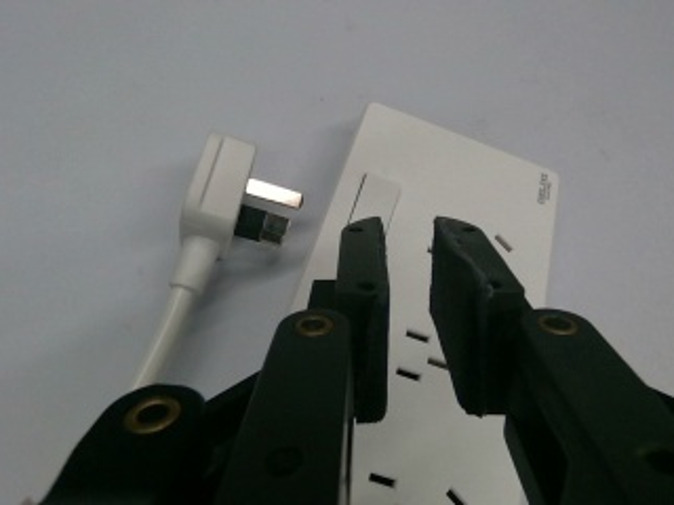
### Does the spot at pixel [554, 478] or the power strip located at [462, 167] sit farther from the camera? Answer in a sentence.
Comparing the spot at pixel [554, 478] with the power strip located at [462, 167], the object at greater depth is the power strip located at [462, 167].

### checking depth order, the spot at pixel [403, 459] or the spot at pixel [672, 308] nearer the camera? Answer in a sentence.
Of the spot at pixel [403, 459] and the spot at pixel [672, 308], the shallower in depth is the spot at pixel [403, 459].

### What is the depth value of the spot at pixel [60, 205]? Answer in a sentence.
The image puts the spot at pixel [60, 205] at a depth of 0.173 m.

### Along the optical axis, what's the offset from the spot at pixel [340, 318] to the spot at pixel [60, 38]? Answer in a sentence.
The distance from the camera to the spot at pixel [60, 38] exceeds that to the spot at pixel [340, 318] by 0.122 m.

